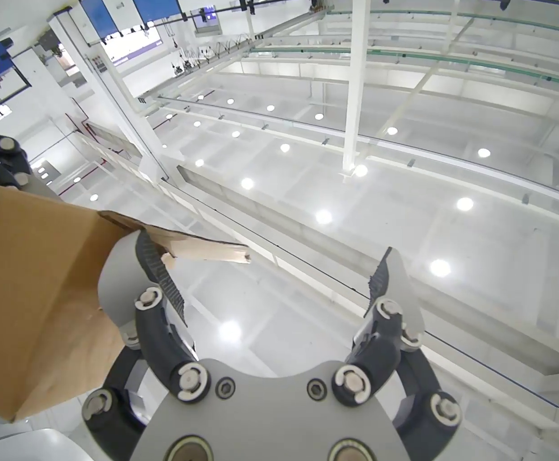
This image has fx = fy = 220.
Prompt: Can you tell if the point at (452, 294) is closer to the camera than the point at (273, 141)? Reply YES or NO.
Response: YES.

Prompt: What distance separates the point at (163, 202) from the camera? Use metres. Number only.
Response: 6.30

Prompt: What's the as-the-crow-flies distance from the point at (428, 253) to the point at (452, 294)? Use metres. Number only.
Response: 0.71

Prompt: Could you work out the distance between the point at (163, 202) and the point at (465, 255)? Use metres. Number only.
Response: 7.22

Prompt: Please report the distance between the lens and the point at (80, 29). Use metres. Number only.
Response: 4.01

